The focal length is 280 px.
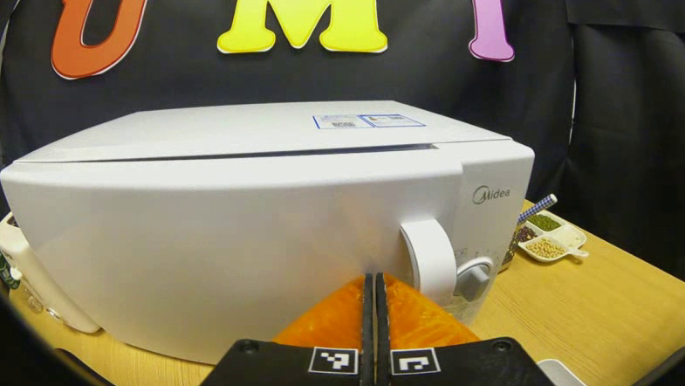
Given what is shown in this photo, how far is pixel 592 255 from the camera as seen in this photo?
1.071 ft

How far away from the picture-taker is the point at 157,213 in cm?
11.4

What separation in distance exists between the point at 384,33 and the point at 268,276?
549 millimetres

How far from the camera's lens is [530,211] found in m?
0.299

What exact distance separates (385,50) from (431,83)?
13.3 cm

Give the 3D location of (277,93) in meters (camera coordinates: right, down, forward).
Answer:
(-0.127, -0.203, 0.479)

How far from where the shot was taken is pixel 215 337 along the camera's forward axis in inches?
6.36

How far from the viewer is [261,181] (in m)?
0.118

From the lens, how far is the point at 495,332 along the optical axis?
24.9 centimetres

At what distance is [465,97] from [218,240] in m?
0.627

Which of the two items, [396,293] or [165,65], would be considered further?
[165,65]

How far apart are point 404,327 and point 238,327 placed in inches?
4.74

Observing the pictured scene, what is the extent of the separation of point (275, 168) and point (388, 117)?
0.477ft

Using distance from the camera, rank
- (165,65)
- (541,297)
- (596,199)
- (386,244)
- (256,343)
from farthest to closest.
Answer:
1. (596,199)
2. (165,65)
3. (541,297)
4. (386,244)
5. (256,343)

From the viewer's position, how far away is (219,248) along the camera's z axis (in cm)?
12.8

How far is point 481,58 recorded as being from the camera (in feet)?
1.759

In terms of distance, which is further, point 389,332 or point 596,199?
point 596,199

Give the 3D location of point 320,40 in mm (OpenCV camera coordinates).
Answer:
(-51, -324, 456)

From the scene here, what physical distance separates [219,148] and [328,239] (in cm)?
8.1

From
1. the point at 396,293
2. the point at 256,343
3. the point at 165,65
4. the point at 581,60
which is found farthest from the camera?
the point at 581,60

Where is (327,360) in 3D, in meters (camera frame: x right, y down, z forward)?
(-0.007, 0.059, 0.072)

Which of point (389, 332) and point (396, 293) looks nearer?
point (389, 332)

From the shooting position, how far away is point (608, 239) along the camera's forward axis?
2.229 feet
